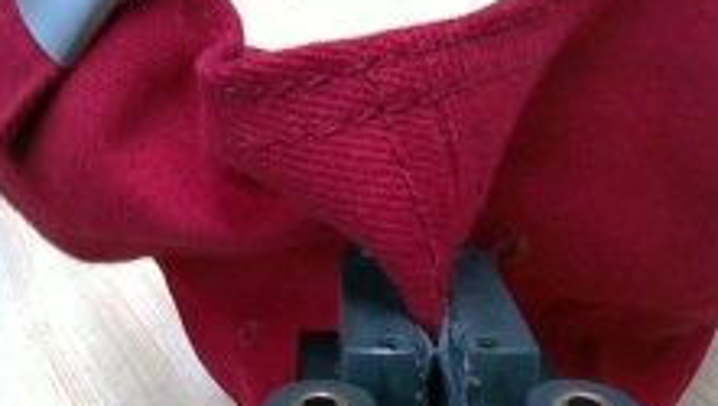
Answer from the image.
Compute the depth of point x=479, y=329 in camera coordinates.
about 8.0 centimeters
Tell me the distance from the viewpoint to point x=690, y=196.
about 10.2 centimeters
Would you say point x=47, y=358 sits under 10 centimeters away from the camera? Answer yes or no.
no
How far away does point x=131, y=102 sit from the point where this was shot?
about 9.8 centimeters
